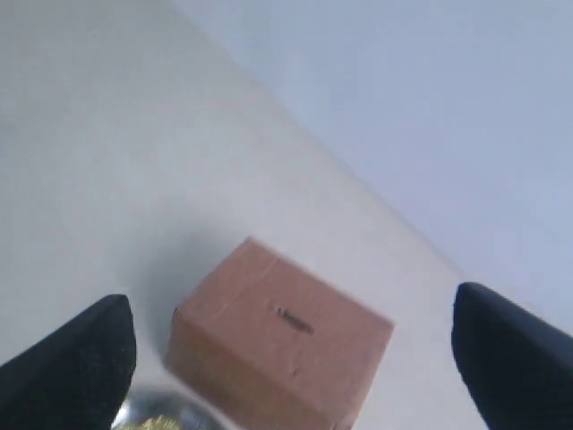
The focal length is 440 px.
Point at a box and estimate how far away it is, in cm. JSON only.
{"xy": [269, 359], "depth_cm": 42.0}
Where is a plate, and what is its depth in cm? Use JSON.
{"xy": [148, 408], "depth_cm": 46.0}
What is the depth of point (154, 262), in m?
0.61
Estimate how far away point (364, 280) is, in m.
0.67
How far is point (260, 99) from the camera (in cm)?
101.8
